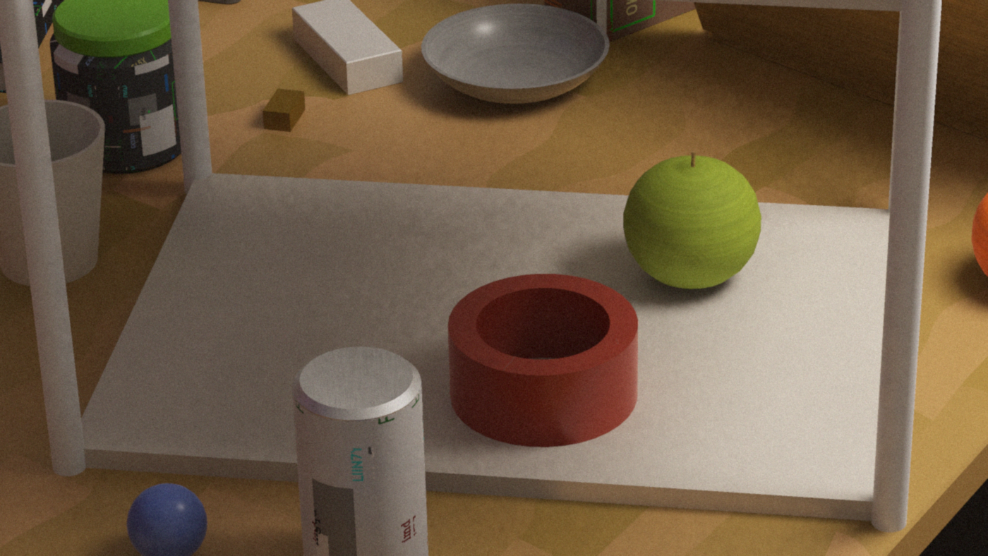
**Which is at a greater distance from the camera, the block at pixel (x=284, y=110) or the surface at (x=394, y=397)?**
The block at pixel (x=284, y=110)

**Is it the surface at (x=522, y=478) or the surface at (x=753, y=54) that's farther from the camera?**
The surface at (x=753, y=54)

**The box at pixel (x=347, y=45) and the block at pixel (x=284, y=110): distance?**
0.08 m

